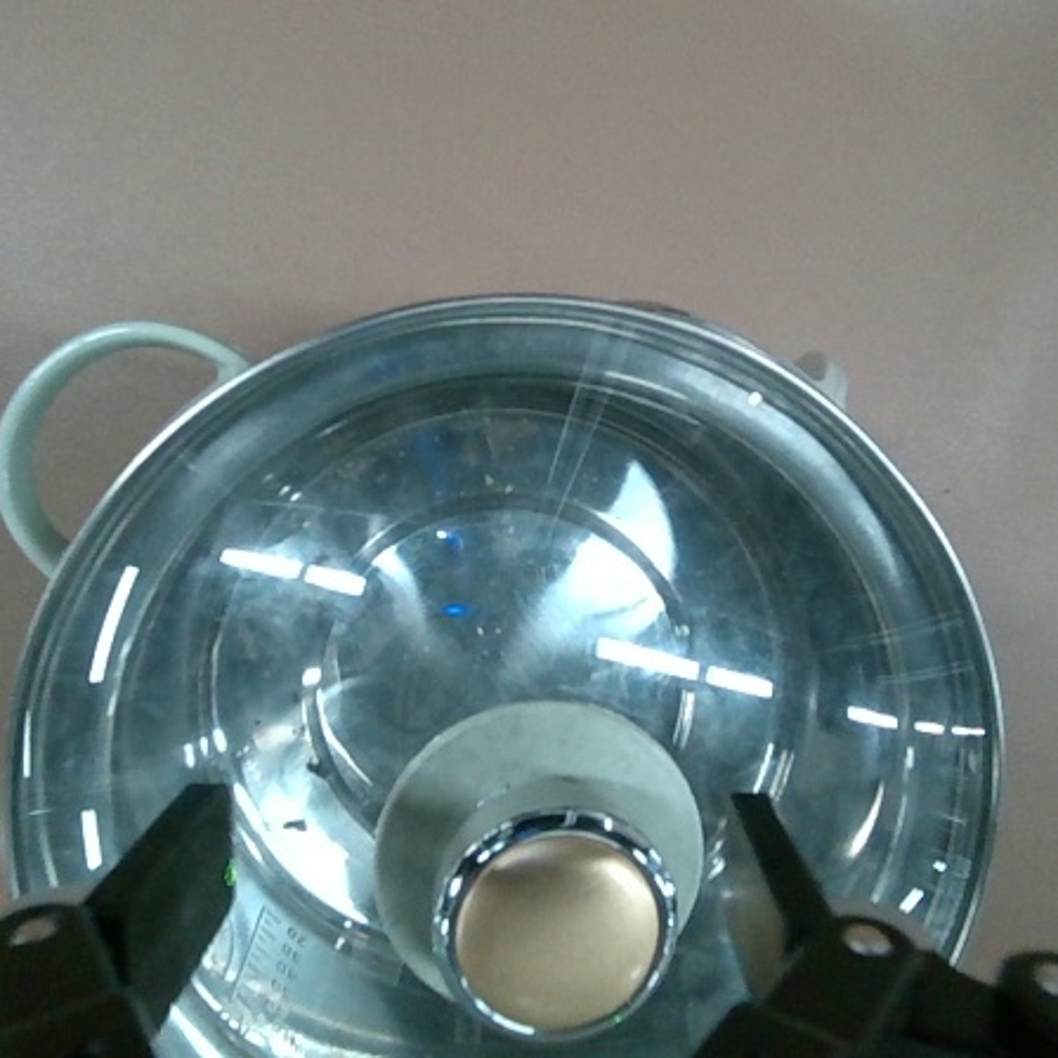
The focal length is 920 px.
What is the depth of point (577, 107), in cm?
34.3
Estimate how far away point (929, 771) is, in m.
0.243
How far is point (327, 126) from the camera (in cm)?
33.4
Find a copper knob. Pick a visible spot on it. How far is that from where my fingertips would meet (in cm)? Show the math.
Where the fingertips would meet: at (478, 847), depth ≈ 16.4 cm
Copper knob: at (558, 926), depth ≈ 16.1 cm
Ahead = object depth - fingertip depth = 16.1 - 16.4 = -0.3 cm
Right of the fingertips ≈ 1.4 cm
Down from the fingertips ≈ 1.3 cm
Straight-line distance = √(ahead² + right² + down²) = √((-0.3)² + 1.4² + 1.3²) = 1.9 cm
